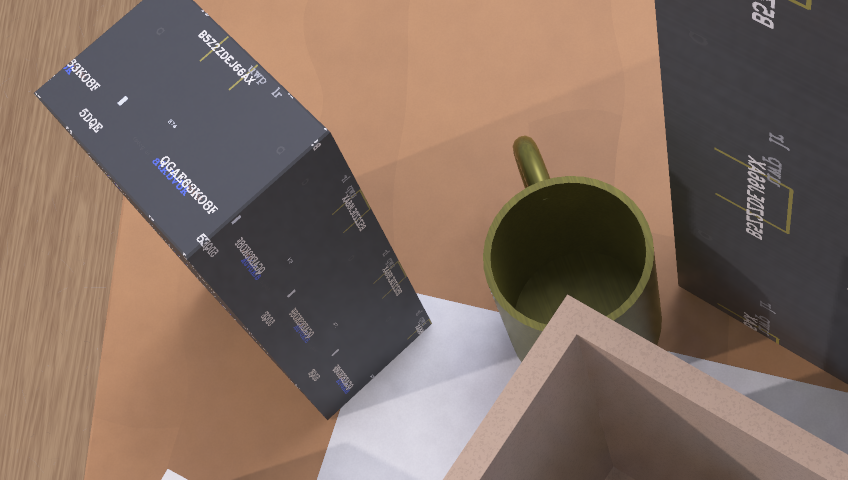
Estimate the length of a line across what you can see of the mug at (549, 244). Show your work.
Physical span ≈ 6.6 cm
Opposite edges: (483, 253), (650, 232)
Span in the image = sqrt((650 - 483)^2 + (253 - 232)^2) = 168 px
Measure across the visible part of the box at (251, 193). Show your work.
Physical span ≈ 6.4 cm
Opposite edges: (179, 257), (325, 128)
Span in the image = sqrt((325 - 179)^2 + (257 - 128)^2) = 195 px
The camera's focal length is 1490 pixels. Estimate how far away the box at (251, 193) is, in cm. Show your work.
Distance from the camera = focal length * physical span / span in the image = 1490 * 6.4 / 195 = 48.9 cm
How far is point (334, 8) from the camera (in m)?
0.740
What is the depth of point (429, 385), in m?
0.653
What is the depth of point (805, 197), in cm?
48.8
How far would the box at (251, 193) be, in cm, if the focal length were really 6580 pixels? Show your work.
Distance from the camera = focal length * physical span / span in the image = 6580 * 6.4 / 195 = 216.0 cm
